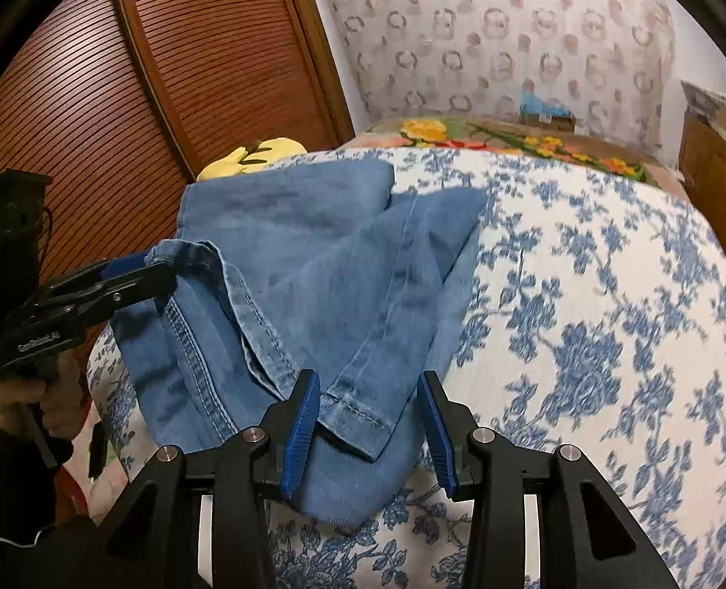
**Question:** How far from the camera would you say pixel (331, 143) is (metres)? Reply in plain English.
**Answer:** The range from the camera to pixel (331, 143) is 1.25 m.

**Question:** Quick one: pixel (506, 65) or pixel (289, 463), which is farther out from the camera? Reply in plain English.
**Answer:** Between pixel (289, 463) and pixel (506, 65), the object deeper in the scene is pixel (506, 65).

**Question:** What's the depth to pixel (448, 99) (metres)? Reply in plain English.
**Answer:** Looking through the camera, pixel (448, 99) is about 1.63 m away.

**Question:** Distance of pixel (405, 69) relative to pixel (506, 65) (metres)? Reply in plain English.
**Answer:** The estimated distance from pixel (405, 69) to pixel (506, 65) is 0.67 m.

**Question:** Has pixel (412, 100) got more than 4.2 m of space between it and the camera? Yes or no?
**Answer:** no

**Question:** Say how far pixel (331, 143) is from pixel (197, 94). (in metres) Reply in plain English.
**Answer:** The estimated distance from pixel (197, 94) to pixel (331, 143) is 0.69 m.

